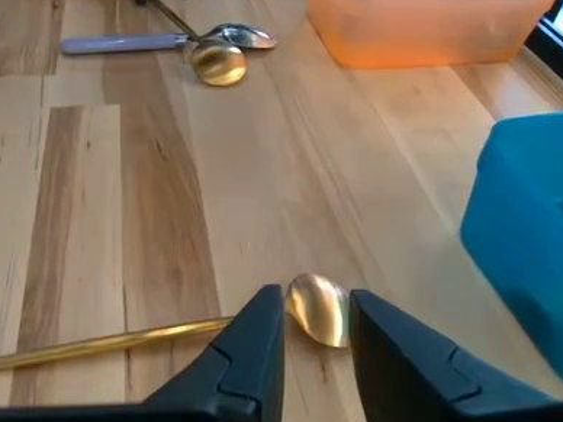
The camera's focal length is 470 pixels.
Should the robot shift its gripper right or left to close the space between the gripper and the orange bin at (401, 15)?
Right.
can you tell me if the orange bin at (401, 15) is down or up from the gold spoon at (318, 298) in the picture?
Up.
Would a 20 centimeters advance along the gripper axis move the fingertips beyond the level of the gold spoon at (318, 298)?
Yep.
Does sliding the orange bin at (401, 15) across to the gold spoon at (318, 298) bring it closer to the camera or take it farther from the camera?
Closer.
